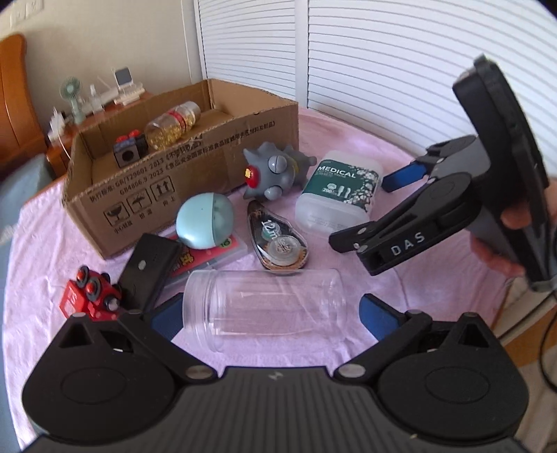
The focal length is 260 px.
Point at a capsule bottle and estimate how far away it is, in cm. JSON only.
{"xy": [171, 125], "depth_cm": 31.0}
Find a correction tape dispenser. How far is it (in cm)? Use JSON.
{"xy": [279, 244], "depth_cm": 20.8}
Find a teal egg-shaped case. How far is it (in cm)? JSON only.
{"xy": [204, 221], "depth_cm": 19.9}
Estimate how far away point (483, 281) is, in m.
0.176
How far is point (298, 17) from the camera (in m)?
0.504
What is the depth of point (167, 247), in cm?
19.0
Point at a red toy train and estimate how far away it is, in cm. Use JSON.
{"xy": [91, 296], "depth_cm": 15.0}
